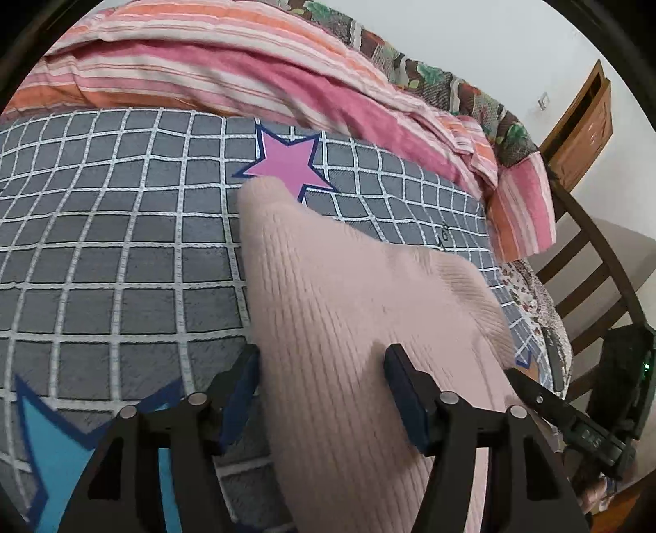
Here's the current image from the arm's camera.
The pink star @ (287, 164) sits 27cm from the camera.
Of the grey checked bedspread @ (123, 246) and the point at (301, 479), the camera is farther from the grey checked bedspread @ (123, 246).
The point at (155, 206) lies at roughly 18cm from the camera.
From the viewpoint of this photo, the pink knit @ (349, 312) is 13cm away.
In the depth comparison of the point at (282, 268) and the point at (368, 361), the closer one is the point at (368, 361).
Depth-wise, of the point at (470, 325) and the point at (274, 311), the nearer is the point at (274, 311).
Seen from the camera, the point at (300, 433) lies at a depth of 9cm.
